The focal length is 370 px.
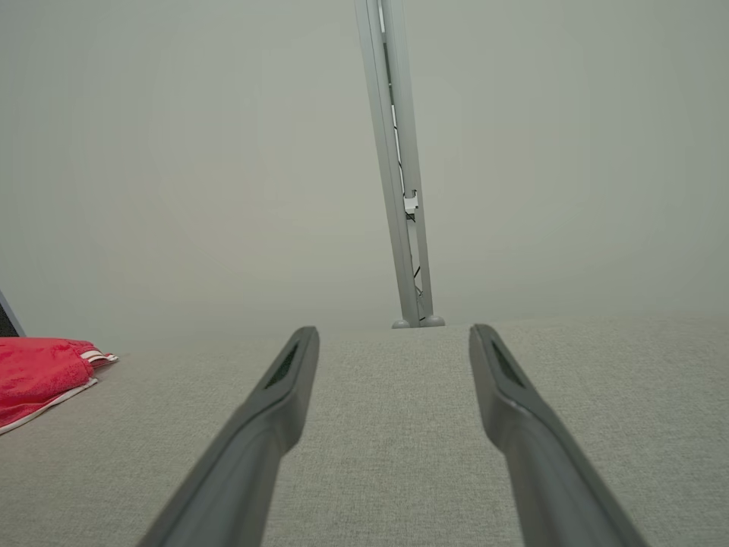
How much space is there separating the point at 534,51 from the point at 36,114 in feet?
3.062

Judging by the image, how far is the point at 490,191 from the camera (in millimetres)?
682

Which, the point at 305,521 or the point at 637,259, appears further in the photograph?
the point at 637,259

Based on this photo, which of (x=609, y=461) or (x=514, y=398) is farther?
(x=609, y=461)

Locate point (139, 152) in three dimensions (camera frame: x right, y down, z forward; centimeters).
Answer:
(-43.7, -23.4, 76.8)

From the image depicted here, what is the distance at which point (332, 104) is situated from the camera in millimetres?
678

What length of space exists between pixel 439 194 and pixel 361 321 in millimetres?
309

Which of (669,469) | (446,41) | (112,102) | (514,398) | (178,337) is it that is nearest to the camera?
(514,398)

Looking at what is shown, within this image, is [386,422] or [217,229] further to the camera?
[217,229]

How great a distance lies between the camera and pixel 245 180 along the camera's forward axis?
2.459 ft

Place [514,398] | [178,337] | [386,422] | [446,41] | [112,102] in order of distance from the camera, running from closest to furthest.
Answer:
[514,398] → [386,422] → [446,41] → [112,102] → [178,337]

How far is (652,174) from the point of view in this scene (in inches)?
24.30

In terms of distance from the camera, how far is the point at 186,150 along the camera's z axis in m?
0.750

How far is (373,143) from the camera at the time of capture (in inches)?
27.02

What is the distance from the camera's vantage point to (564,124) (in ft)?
2.042

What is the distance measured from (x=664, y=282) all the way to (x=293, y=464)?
0.750 meters

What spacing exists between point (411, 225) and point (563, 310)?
0.350 m

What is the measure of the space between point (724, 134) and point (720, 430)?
0.584m

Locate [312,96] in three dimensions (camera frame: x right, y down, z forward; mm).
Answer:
(-90, -304, 679)

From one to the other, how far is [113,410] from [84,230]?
0.618m

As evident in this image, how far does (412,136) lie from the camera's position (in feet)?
2.219

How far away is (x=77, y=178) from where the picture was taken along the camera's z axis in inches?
31.91

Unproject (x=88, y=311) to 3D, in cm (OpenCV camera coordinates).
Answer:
(-66.5, 9.4, 92.8)
